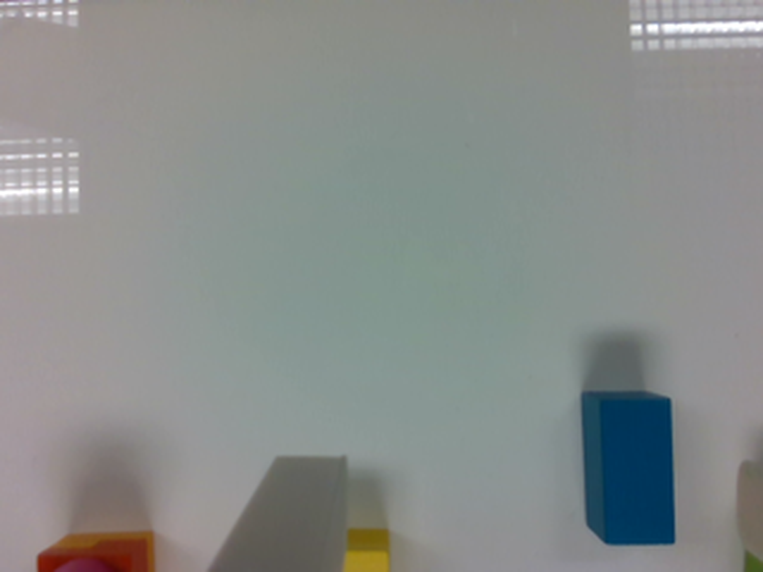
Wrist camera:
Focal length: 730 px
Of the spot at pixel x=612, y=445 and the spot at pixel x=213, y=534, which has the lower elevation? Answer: the spot at pixel x=213, y=534
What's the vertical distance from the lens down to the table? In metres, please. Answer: 0.333 m
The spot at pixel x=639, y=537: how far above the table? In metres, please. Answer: 0.029 m
